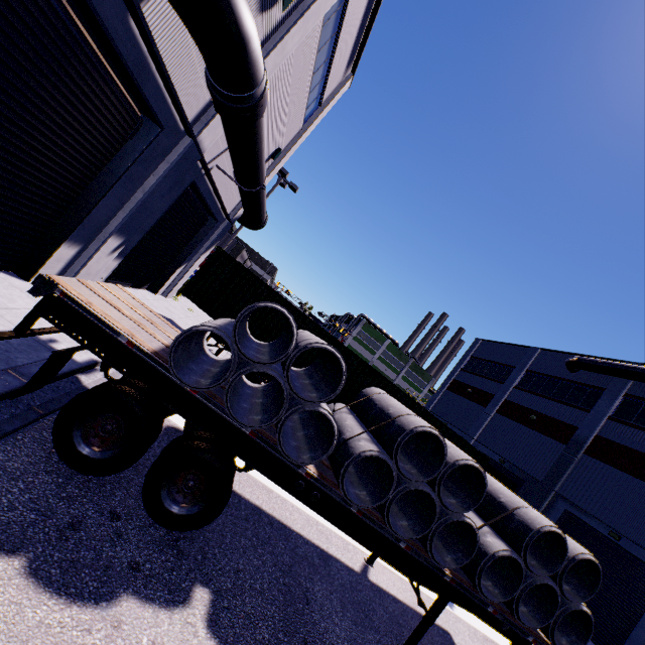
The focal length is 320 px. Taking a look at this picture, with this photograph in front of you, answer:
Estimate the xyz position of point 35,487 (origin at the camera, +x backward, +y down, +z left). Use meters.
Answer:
(-3.43, 1.75, 3.05)

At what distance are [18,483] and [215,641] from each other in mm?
2610

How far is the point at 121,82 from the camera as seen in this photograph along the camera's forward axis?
596 centimetres

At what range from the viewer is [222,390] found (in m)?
4.98

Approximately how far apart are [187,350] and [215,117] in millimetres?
6671

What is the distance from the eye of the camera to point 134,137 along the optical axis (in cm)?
703

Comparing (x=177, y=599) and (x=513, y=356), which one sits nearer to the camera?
(x=177, y=599)

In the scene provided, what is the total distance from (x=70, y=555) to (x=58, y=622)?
59 cm

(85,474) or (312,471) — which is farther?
(312,471)

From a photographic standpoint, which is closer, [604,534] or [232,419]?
[232,419]

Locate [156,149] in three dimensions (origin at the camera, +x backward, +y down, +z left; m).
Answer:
(-7.55, -4.04, 3.88)

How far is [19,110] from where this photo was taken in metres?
4.71

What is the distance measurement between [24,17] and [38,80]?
0.80 meters

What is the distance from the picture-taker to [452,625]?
727cm

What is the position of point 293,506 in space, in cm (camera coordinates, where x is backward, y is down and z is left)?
(-699, 399, 62)

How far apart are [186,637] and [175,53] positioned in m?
8.75

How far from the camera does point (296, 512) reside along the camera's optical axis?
22.5 ft

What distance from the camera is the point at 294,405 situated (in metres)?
4.52

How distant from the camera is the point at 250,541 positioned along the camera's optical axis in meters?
5.03

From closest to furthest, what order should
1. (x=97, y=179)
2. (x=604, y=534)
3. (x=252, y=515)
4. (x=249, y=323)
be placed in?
1. (x=252, y=515)
2. (x=97, y=179)
3. (x=249, y=323)
4. (x=604, y=534)

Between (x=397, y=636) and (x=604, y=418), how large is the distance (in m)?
22.5

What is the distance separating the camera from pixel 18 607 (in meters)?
2.51

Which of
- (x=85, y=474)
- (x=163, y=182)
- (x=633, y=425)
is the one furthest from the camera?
(x=633, y=425)
